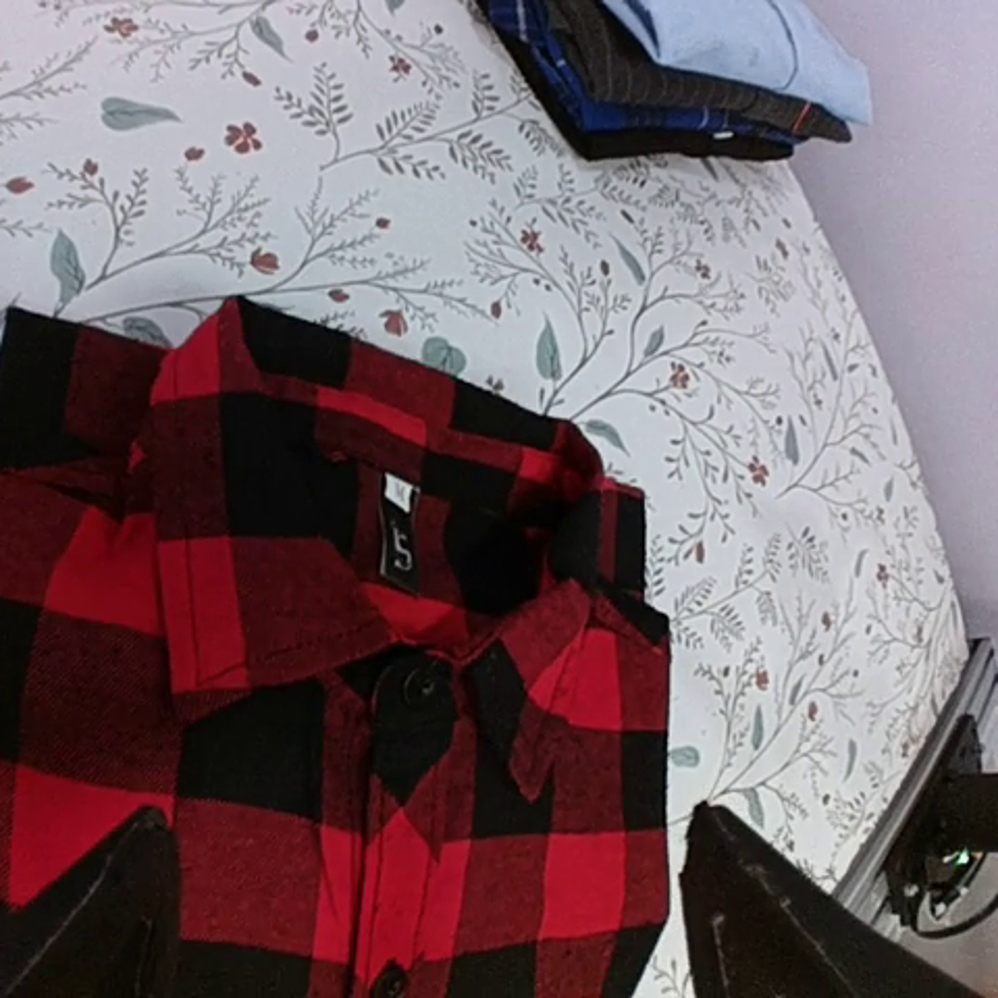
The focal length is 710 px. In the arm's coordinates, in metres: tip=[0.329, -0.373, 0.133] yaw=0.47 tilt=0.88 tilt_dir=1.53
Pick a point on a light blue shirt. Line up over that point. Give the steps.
Light blue shirt: pixel (766, 42)
Spot straight below the gripper: (268, 784)
Gap right in the picture ~ 0.218 m
Gap up in the picture ~ 0.347 m
Picture right, in the arm's axes = (cos(yaw), sin(yaw)) = (cos(0.47), sin(0.47)) = (0.892, 0.453)
Picture up, in the arm's axes = (-sin(yaw), cos(yaw)) = (-0.453, 0.892)
Move = gap right * picture right + gap up * picture up = 0.218 * (0.892, 0.453) + 0.347 * (-0.453, 0.892) = (0.037, 0.408) m
New position = tip + move = (0.329, -0.373) + (0.037, 0.408) = (0.366, 0.035) m
Length of the move = sqrt(0.037**2 + 0.408**2) = 0.410 m
Lined up already (within 0.02 m)? 0.410 >= 0.02, so no
